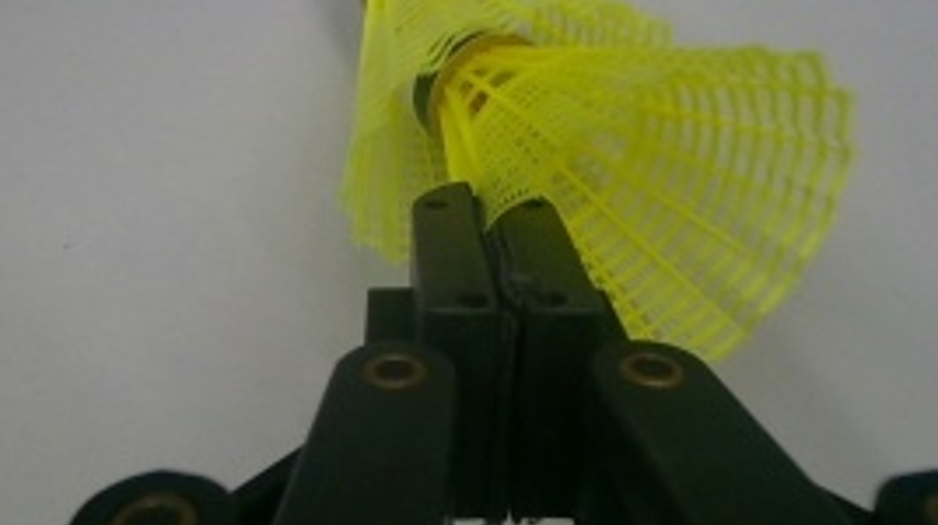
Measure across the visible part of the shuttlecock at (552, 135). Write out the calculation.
True size ≈ 10.0 cm
Edges: (361, 59), (816, 241)
Apparent size = √((816 - 361)² + (241 - 59)²) = 490 px
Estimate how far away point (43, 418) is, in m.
0.15
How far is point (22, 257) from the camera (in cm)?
16.1
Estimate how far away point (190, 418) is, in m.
0.15
